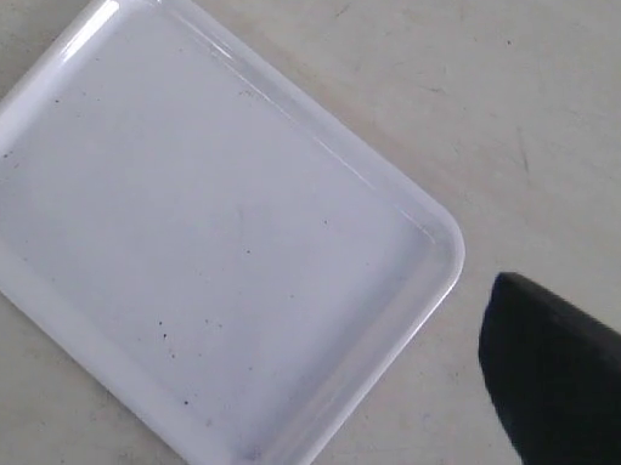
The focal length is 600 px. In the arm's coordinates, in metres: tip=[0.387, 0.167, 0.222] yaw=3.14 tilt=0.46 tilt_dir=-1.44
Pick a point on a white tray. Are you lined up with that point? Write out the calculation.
White tray: pixel (188, 224)
Where the gripper would land: (255, 248)
Error right in the picture ≈ -0.038 m
Error up in the picture ≈ 0.013 m
Picture right, in the arm's axes = (cos(yaw), sin(yaw)) = (cos(3.14), sin(3.14)) = (-1.000, 0.002)
Picture up, in the arm's axes = (-sin(yaw), cos(yaw)) = (-0.002, -1.000)
Move = error right * picture right + error up * picture up = -0.038 * (-1.000, 0.002) + 0.013 * (-0.002, -1.000) = (0.038, -0.013) m
Goal = tip + move = (0.387, 0.167) + (0.038, -0.013) = (0.425, 0.154) m
Length of the move = sqrt(0.038^2 + (-0.013)^2) = 0.040 m
Lined up (within 0.02 m)? 0.040 >= 0.02, so no
